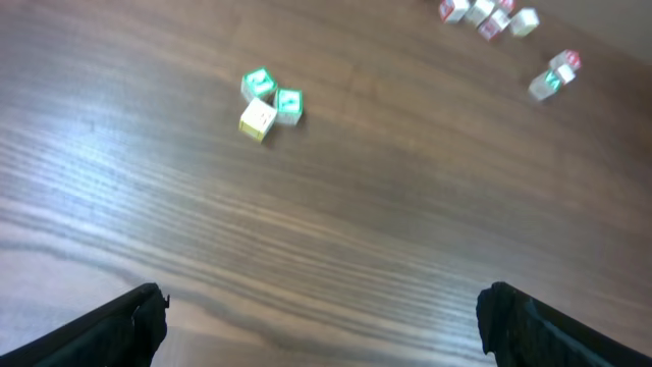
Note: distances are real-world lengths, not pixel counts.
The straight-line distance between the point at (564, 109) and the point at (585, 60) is 14.6 cm.
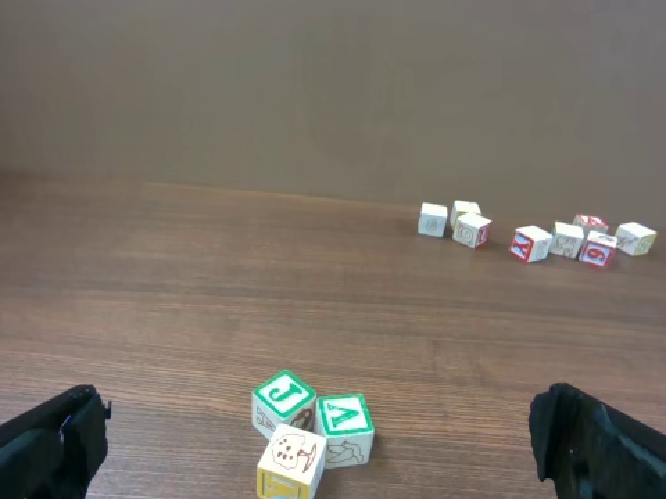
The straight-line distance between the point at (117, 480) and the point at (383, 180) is 47.0 cm.
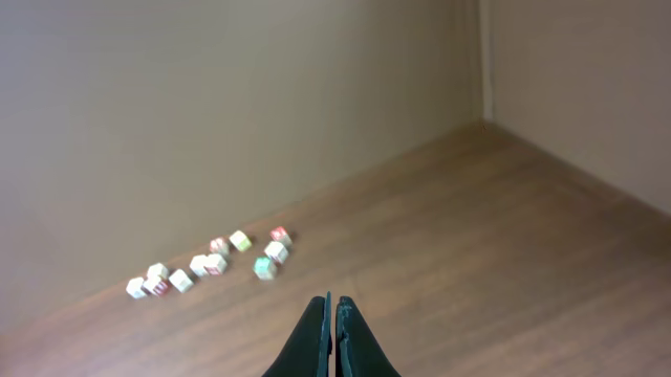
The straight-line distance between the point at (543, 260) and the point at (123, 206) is 81.5 cm.
